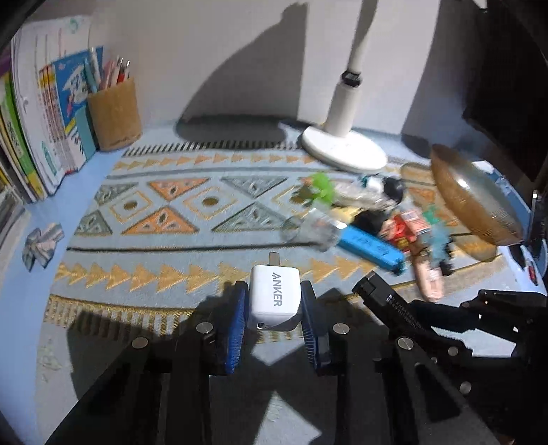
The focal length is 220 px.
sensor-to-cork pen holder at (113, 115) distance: 10.1 inches
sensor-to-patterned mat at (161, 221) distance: 8.0 inches
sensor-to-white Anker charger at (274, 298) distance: 3.9 inches
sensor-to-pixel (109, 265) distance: 6.2 inches
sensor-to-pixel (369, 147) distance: 14.1 inches
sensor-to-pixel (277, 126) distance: 15.4 inches
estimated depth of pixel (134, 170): 10.2 inches
